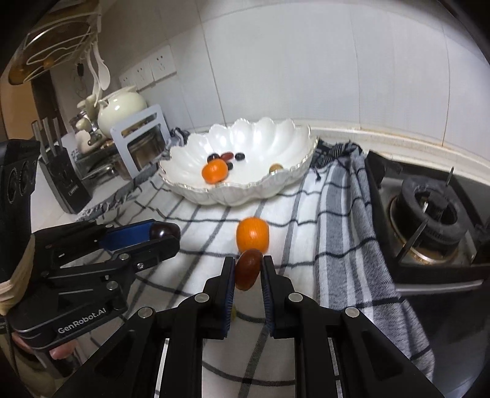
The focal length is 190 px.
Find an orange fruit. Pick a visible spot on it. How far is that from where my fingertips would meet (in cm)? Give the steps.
Where the fingertips would meet: pixel (249, 262), depth ≈ 12.9 cm
Orange fruit: pixel (252, 230), depth ≈ 19.8 cm
Forward = object depth - fingertip depth = 19.8 - 12.9 = 6.9 cm
Right of the fingertips ≈ 0.4 cm
Down from the fingertips ≈ -1.6 cm
Distance = sqrt(forward^2 + right^2 + down^2) = sqrt(6.9^2 + 0.4^2 + (-1.6)^2) = 7.1 cm
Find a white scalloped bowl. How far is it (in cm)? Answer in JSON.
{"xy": [266, 143], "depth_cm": 40.6}
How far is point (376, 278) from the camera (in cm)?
13.0
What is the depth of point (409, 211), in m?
0.159
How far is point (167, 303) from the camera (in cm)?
18.5
